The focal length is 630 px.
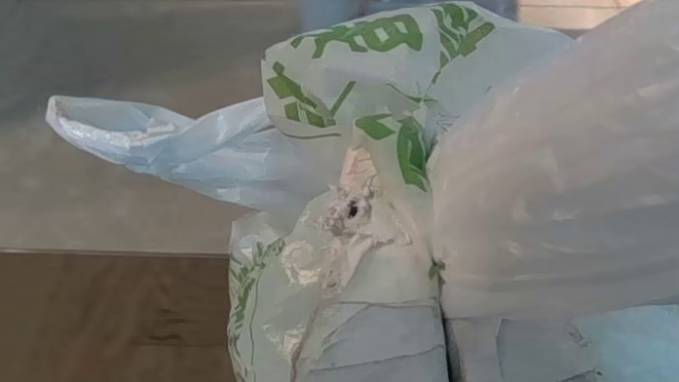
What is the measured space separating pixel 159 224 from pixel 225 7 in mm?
539

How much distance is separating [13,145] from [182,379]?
0.517m

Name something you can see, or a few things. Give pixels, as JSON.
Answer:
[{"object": "trash bag", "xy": [374, 97]}]

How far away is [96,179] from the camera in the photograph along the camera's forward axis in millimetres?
979

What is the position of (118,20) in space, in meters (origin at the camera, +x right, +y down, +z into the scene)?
(-0.433, -0.333, 1.244)

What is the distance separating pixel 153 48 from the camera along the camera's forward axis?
1.186 metres

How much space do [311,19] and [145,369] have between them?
735mm

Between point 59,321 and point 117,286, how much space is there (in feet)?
0.260

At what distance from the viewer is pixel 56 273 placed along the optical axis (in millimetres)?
875

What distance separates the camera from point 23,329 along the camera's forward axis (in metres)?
0.823

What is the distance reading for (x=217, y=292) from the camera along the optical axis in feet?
2.789

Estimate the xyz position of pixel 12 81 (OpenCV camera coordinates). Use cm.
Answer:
(-58.1, -19.5, 113.7)

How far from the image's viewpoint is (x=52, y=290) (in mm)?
860

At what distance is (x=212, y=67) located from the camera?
3.764ft

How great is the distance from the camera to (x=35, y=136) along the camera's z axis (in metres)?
1.038
